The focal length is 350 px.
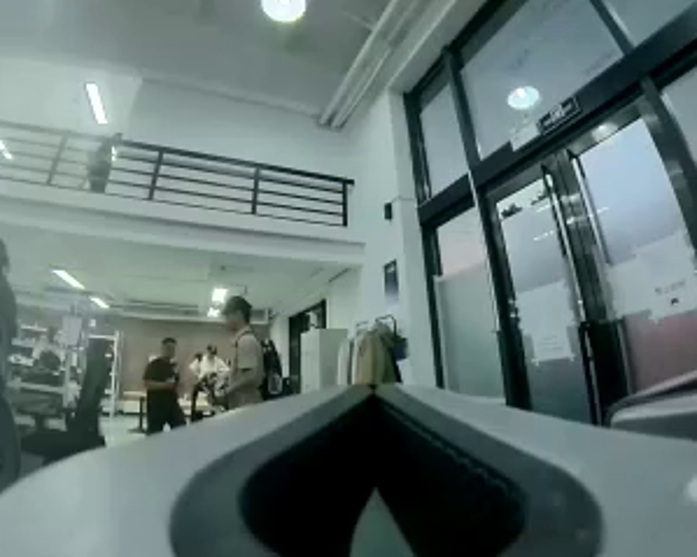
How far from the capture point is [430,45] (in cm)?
325.6

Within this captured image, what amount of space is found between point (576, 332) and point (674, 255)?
0.79 metres

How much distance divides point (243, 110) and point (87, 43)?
8.208 ft

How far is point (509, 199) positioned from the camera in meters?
2.62

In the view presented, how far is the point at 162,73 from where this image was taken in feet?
13.16

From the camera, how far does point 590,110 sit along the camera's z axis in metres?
1.82

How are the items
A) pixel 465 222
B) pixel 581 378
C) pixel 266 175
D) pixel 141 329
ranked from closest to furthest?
pixel 581 378, pixel 465 222, pixel 266 175, pixel 141 329

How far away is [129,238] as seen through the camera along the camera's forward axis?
3462mm

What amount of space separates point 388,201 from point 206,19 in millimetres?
3901

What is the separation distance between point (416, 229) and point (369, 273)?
876 millimetres

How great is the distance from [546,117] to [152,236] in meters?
3.92

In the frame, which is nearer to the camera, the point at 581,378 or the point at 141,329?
the point at 581,378

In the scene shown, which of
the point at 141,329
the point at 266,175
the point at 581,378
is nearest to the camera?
the point at 581,378

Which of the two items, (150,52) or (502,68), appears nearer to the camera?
(502,68)

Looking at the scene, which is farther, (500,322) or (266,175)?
(266,175)

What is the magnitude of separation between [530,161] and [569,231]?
657 millimetres

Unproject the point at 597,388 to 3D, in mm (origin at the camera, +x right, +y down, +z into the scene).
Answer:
(1532, 747, 1916)

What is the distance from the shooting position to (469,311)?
10.237 ft

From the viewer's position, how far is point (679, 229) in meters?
1.46

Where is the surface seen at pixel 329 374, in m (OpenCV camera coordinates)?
(-0.240, 1.228, 4.526)

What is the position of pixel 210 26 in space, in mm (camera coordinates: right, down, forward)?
(-2175, -3723, 4280)

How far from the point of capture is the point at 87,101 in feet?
16.36

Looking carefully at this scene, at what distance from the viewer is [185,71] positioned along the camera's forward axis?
414.9cm
